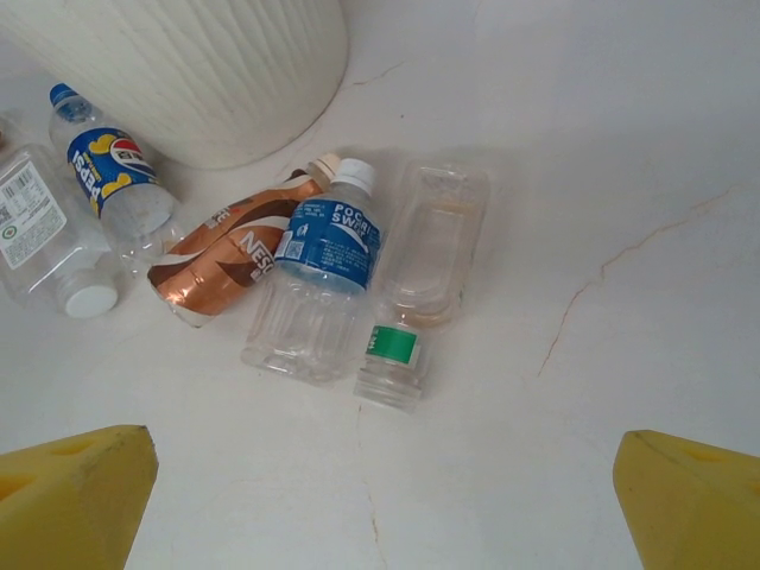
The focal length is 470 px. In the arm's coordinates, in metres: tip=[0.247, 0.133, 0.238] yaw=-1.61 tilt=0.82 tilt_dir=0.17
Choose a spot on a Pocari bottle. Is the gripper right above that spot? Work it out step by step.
Pocari bottle: pixel (315, 279)
Where the gripper would land: (456, 449)
Error right in the image ≈ -0.085 m
Error up in the image ≈ 0.105 m
Image right, in the arm's axes = (cos(yaw), sin(yaw)) = (cos(-1.61), sin(-1.61)) = (-0.039, -0.999)
Image up, in the arm's axes = (-sin(yaw), cos(yaw)) = (0.999, -0.039)
Move = error right × image right + error up × image up = -0.085 × (-0.039, -0.999) + 0.105 × (0.999, -0.039) = (0.108, 0.081) m
Goal = tip + move = (0.247, 0.133) + (0.108, 0.081) = (0.355, 0.214) m
Distance to move = √(0.108² + 0.081²) = 0.135 m
Lined up (within 0.02 m)? 0.135 ≥ 0.02, so no
